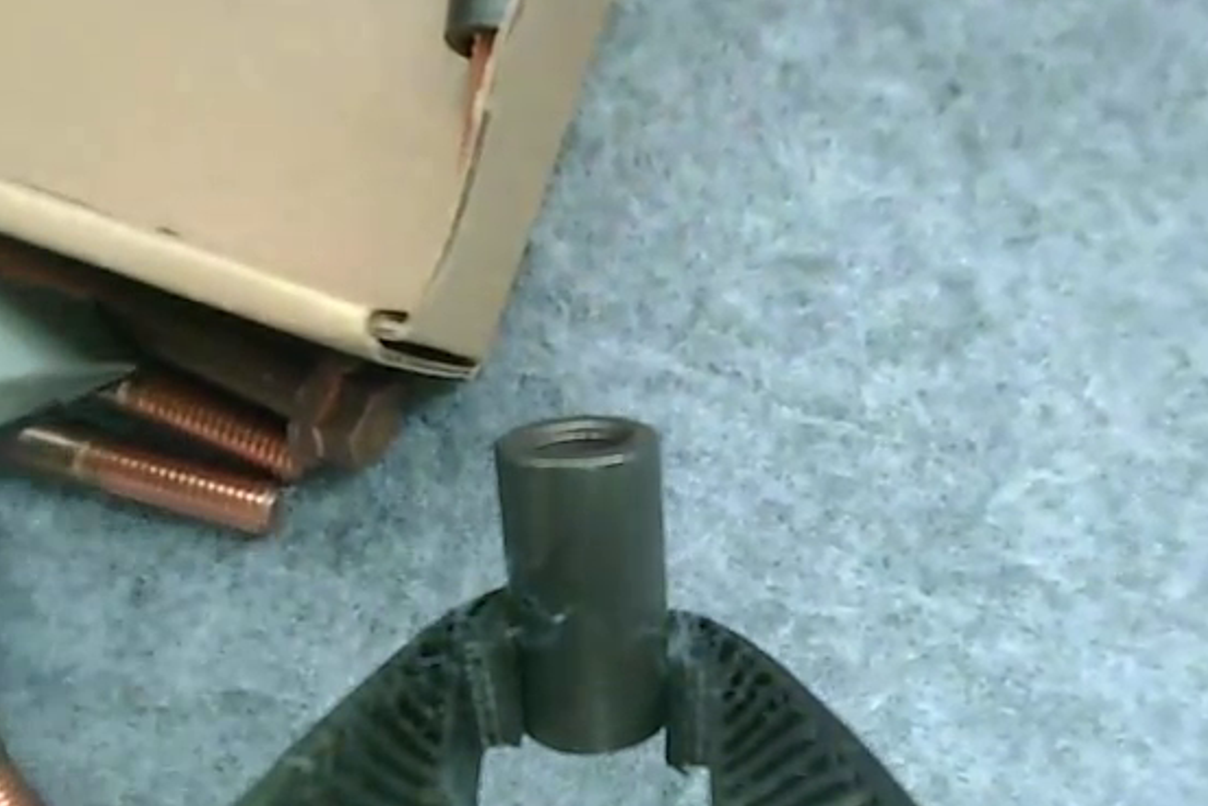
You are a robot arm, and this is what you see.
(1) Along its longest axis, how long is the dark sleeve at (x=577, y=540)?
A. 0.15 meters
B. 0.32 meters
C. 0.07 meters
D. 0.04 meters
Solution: D
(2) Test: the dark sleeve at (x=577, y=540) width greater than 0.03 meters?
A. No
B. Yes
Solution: A
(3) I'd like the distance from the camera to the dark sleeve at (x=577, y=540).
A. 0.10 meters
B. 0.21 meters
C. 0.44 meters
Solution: A
